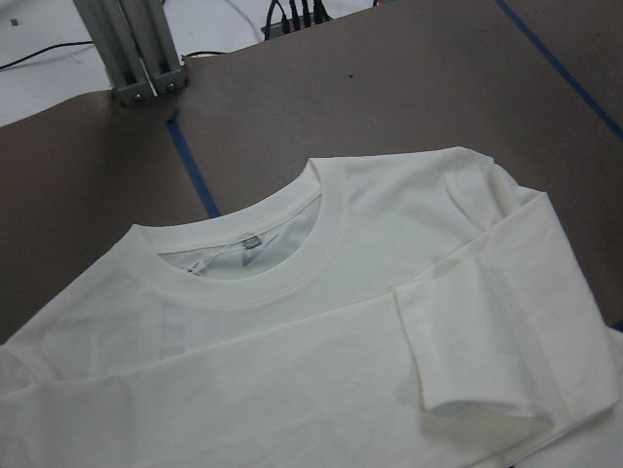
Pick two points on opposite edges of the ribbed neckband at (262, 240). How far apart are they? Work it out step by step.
Physical size ≈ 17.6 cm
Edge pixels: (148, 283), (344, 210)
Size in the image = sqrt((344 - 148)^2 + (283 - 210)^2) = 209 px
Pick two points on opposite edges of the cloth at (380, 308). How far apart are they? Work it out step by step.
Physical size ≈ 44.6 cm
Edge pixels: (44, 308), (596, 308)
Size in the image = 596 - 44 = 552 px
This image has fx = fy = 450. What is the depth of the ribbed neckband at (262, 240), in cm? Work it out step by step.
Distance from the camera = focal length * physical size / size in the image = 450 * 17.6 / 209 = 37.9 cm
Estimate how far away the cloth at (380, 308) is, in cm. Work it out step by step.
Distance from the camera = focal length * physical size / size in the image = 450 * 44.6 / 552 = 36.4 cm
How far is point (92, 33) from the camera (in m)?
0.35
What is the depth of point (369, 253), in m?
0.39
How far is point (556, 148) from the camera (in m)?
0.44
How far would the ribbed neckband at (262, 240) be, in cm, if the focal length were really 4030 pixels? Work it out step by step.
Distance from the camera = focal length * physical size / size in the image = 4030 * 17.6 / 209 = 339.4 cm
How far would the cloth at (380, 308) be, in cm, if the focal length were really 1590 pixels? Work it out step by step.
Distance from the camera = focal length * physical size / size in the image = 1590 * 44.6 / 552 = 128.5 cm
